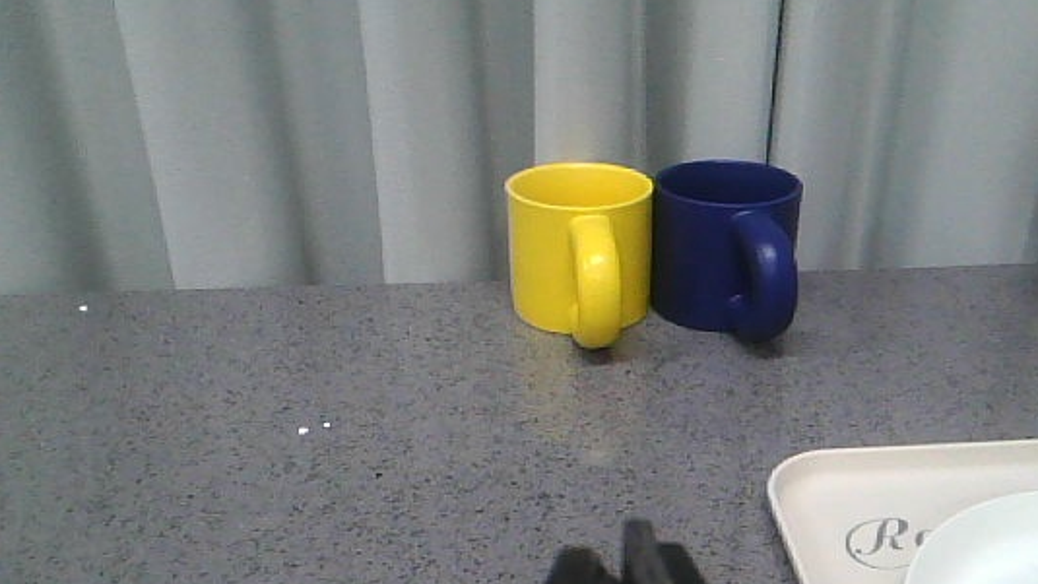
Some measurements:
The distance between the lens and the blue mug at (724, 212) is fifty-four centimetres.
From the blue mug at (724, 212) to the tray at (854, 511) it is twenty centimetres.
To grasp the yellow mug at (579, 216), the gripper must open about eight centimetres.
